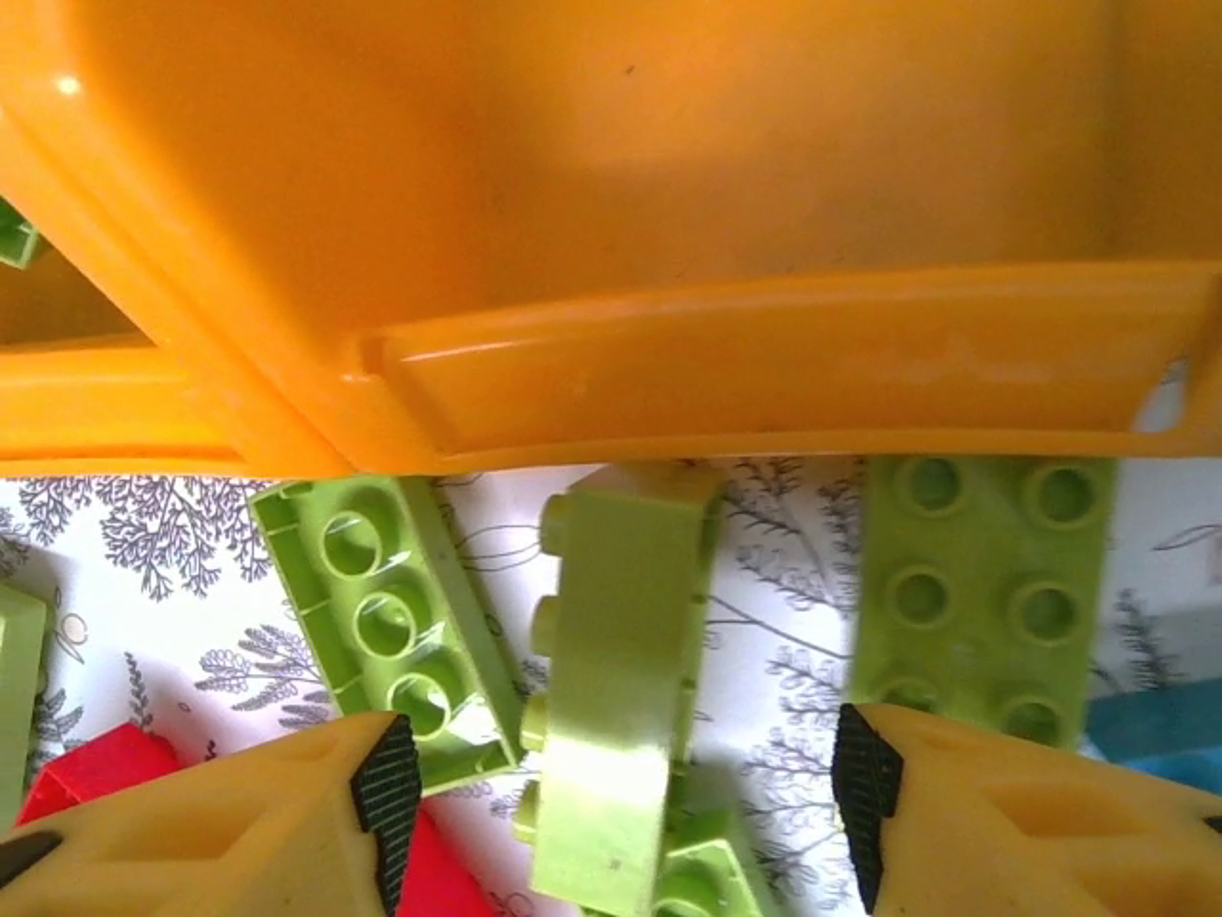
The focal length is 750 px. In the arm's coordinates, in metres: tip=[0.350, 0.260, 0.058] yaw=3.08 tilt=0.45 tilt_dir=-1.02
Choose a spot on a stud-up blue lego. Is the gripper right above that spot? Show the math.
Stud-up blue lego: at (1165, 734)
Going straight down, the gripper lands at: (647, 706)
Error right in the picture ≈ 0.072 m
Error up in the picture ≈ -0.007 m
Picture right, in the arm's axes = (cos(yaw), sin(yaw)) = (cos(3.08), sin(3.08)) = (-0.998, 0.062)
Picture up, in the arm's axes = (-sin(yaw), cos(yaw)) = (-0.062, -0.998)
Move = error right · picture right + error up · picture up = 0.072 · (-0.998, 0.062) + (-0.007) · (-0.062, -0.998) = (-0.071, 0.011) m
Target = tip + move = (0.350, 0.260) + (-0.071, 0.011) = (0.279, 0.271) m
Distance to move = √((-0.071)² + 0.011²) = 0.072 m
Lined up (within 0.02 m)? 0.072 ≥ 0.02, so no
